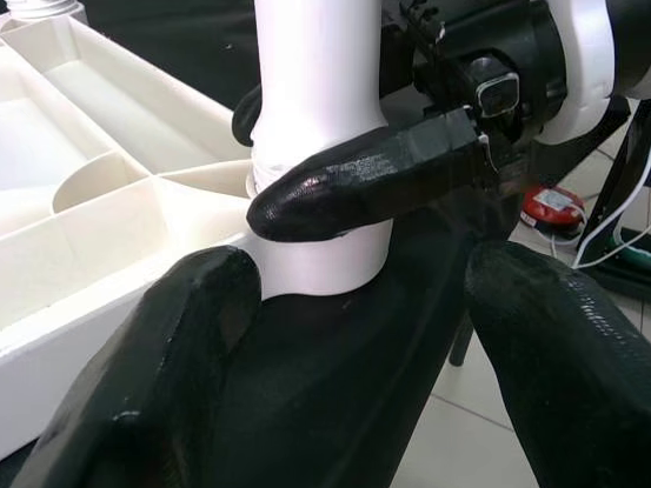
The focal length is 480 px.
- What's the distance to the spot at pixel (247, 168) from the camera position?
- 16.6 centimetres
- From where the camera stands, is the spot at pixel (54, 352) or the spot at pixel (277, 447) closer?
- the spot at pixel (54, 352)
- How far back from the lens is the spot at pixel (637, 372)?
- 5.9 centimetres
